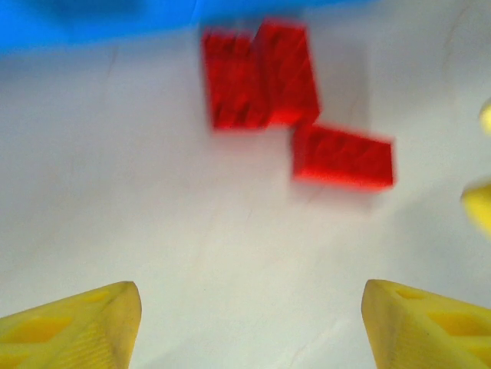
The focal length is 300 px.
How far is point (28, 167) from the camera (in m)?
0.151
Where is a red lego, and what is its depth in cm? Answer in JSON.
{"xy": [238, 103], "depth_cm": 17.3}
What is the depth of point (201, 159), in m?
0.179
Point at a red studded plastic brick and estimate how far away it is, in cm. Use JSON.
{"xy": [330, 155], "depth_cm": 18.0}
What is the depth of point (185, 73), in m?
0.189
